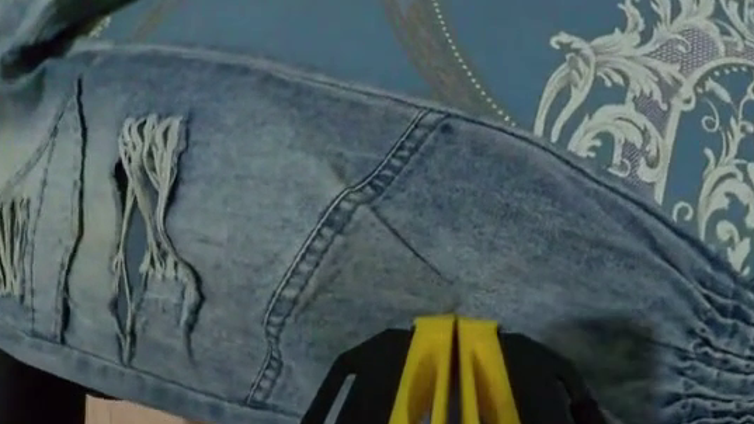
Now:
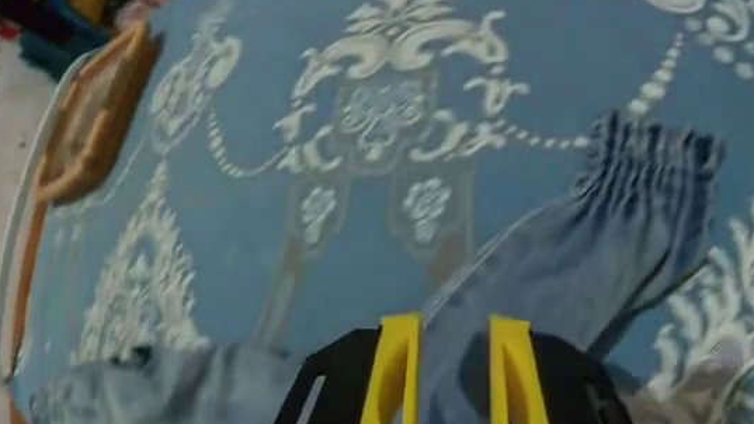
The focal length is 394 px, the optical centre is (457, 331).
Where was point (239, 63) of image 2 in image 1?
out of view
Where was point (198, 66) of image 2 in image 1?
out of view
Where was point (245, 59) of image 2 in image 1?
out of view
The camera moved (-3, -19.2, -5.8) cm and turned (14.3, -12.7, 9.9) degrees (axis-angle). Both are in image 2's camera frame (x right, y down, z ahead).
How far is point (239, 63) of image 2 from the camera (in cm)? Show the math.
Same point in image 1: out of view, so can't triangulate
Depth by eye ≈ 47.5 cm
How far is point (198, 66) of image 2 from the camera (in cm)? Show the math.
Same point in image 1: out of view, so can't triangulate
Depth by eye ≈ 51.5 cm
